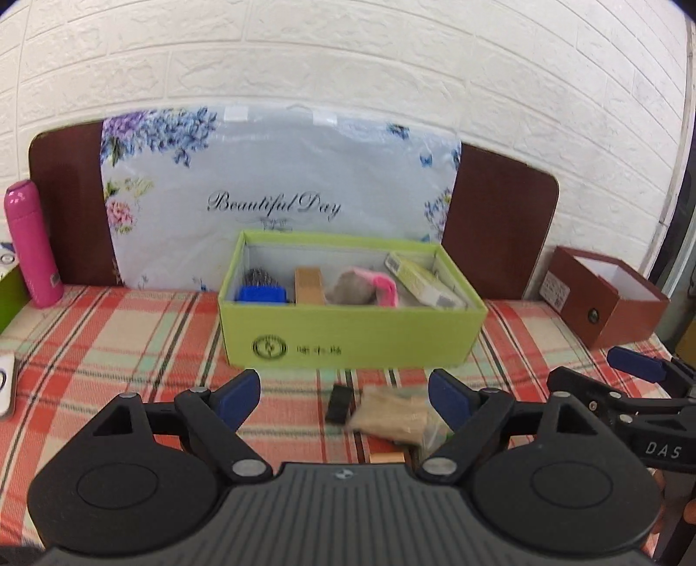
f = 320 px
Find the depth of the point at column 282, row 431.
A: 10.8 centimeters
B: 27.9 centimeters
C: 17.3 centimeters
B
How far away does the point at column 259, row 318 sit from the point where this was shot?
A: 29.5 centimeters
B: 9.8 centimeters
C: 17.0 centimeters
A
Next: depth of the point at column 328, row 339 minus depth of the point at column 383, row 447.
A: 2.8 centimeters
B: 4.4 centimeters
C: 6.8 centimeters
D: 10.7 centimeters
B
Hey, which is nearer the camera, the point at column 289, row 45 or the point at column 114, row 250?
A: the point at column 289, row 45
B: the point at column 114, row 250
A
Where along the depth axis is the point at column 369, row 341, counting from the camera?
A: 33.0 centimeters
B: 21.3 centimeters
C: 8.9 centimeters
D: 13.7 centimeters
A
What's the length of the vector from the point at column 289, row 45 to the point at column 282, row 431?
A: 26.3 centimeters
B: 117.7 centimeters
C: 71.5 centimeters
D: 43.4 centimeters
D
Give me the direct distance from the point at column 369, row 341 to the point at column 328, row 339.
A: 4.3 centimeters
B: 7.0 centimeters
A
